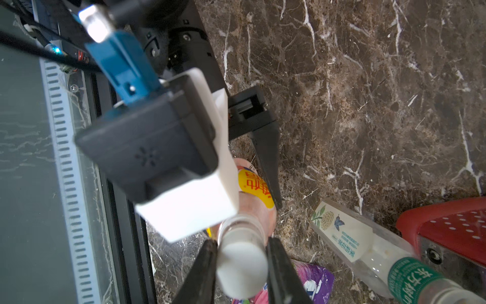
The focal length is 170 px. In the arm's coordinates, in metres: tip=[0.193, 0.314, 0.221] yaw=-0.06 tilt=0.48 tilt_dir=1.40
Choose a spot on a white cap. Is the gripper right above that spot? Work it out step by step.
White cap: at (242, 265)
Going straight down, the gripper lands at: (243, 248)
Error right in the image ≈ -0.001 m
Error up in the image ≈ -0.003 m
Image right, in the arm's axes = (cos(yaw), sin(yaw)) = (cos(-0.06), sin(-0.06)) = (0.998, -0.060)
Image up, in the arm's axes = (-sin(yaw), cos(yaw)) = (0.060, 0.998)
Move = error right × image right + error up × image up = -0.001 × (0.998, -0.060) + (-0.003) × (0.060, 0.998) = (-0.001, -0.003) m
Target = tip + move = (0.193, 0.314) + (-0.001, -0.003) = (0.192, 0.311) m
Distance to move = √((-0.001)² + (-0.003)²) = 0.003 m
Lined up (within 0.02 m)? 0.003 < 0.02, so yes
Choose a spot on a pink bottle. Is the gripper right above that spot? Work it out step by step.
Pink bottle: at (243, 232)
Going straight down, the gripper lands at: (243, 248)
Error right in the image ≈ 0.000 m
Error up in the image ≈ 0.010 m
Image right, in the arm's axes = (cos(yaw), sin(yaw)) = (cos(-0.06), sin(-0.06)) = (0.998, -0.060)
Image up, in the arm's axes = (-sin(yaw), cos(yaw)) = (0.060, 0.998)
Move = error right × image right + error up × image up = 0.000 × (0.998, -0.060) + 0.010 × (0.060, 0.998) = (0.001, 0.010) m
Target = tip + move = (0.193, 0.314) + (0.001, 0.010) = (0.194, 0.324) m
Distance to move = √(0.001² + 0.010²) = 0.010 m
Lined up (within 0.02 m)? 0.010 < 0.02, so yes
